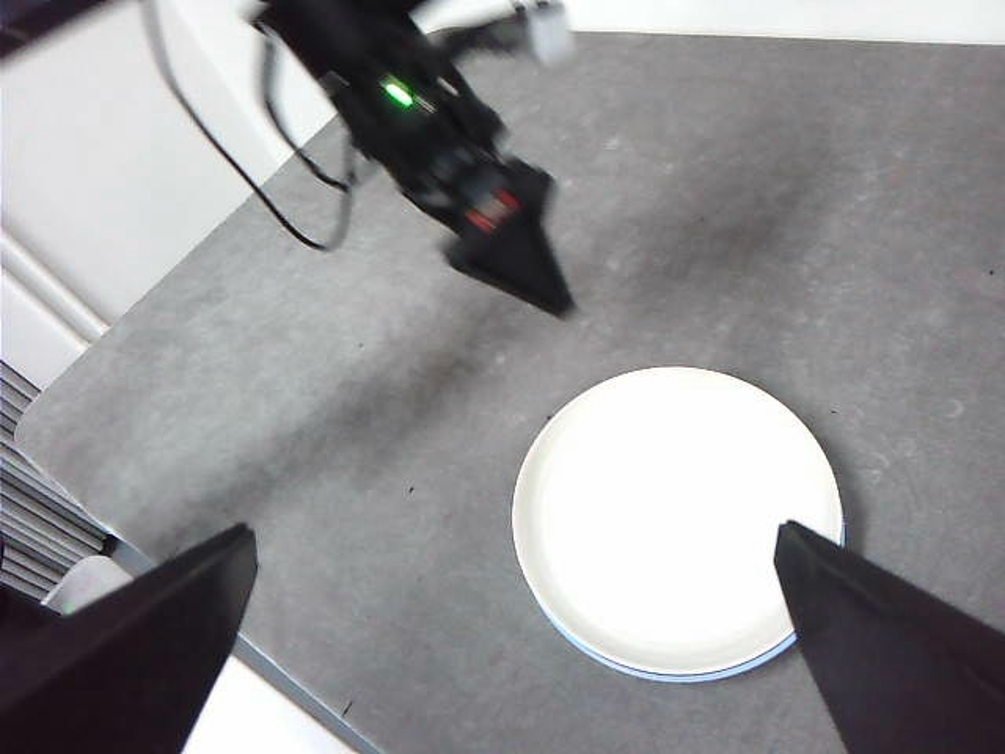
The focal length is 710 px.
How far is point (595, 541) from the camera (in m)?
0.47
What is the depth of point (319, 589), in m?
0.52
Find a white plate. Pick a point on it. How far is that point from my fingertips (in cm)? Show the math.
Where the fingertips would meet: pixel (520, 545), depth ≈ 12.3 cm
White plate: pixel (657, 487), depth ≈ 48.3 cm
Forward = object depth - fingertip depth = 48.3 - 12.3 = 36.0 cm
Right of the fingertips ≈ 9.6 cm
Down from the fingertips ≈ 4.7 cm
Straight-line distance = √(forward² + right² + down²) = √(36.0² + 9.6² + 4.7²) = 37.6 cm
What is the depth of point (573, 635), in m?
0.43
